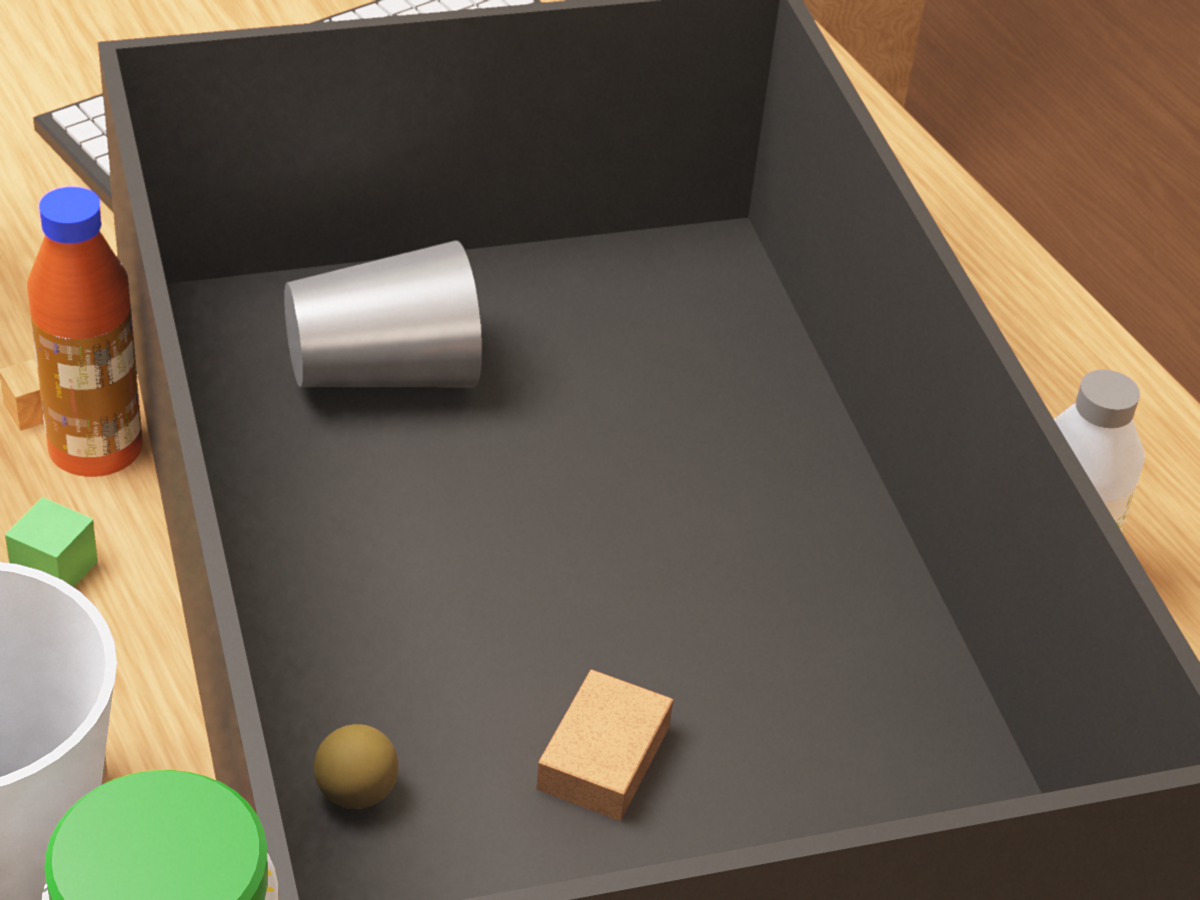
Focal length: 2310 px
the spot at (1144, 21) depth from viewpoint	3.1 meters
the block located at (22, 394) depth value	1.3 meters
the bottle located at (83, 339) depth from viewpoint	1.2 meters
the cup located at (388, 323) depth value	1.3 meters
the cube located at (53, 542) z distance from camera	1.2 meters
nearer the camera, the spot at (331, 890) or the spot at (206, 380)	the spot at (331, 890)
